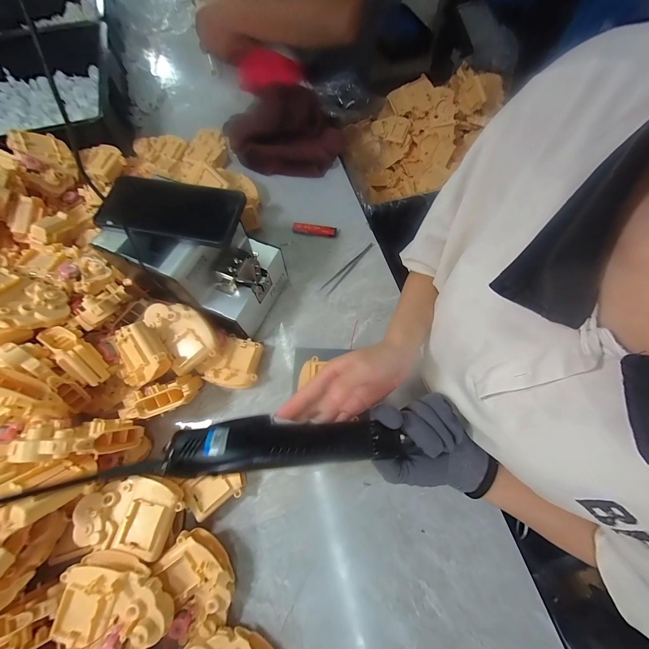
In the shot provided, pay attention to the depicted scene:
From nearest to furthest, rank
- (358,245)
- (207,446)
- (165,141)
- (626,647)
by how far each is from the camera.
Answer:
(207,446) < (626,647) < (358,245) < (165,141)

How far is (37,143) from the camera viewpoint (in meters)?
0.441

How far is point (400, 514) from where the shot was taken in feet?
1.104

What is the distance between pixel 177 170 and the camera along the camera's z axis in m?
0.521

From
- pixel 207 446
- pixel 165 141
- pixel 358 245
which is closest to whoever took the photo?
pixel 207 446

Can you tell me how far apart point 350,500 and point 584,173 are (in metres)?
0.377

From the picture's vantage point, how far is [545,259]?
6.89 inches

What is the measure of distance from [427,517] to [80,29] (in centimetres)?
112.0

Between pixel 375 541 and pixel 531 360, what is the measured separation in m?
0.277

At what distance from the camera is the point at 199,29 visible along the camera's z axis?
1.964 feet

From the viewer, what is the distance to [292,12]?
62.4 cm

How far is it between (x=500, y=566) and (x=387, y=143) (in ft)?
2.809

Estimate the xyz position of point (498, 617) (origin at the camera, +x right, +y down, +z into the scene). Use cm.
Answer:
(18.8, 31.6, 29.9)

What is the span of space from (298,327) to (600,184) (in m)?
0.351

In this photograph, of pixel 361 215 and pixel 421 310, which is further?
pixel 361 215

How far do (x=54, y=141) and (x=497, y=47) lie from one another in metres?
1.004

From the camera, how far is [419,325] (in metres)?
0.311

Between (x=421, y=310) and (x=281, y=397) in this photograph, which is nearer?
(x=421, y=310)

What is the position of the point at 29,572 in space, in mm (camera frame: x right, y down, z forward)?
(-289, 244, 271)

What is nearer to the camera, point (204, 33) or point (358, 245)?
point (358, 245)

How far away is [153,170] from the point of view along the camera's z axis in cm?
50.5

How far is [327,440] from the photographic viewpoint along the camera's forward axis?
24.6cm

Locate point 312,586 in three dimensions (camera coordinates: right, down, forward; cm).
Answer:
(-1.4, 29.4, 31.1)
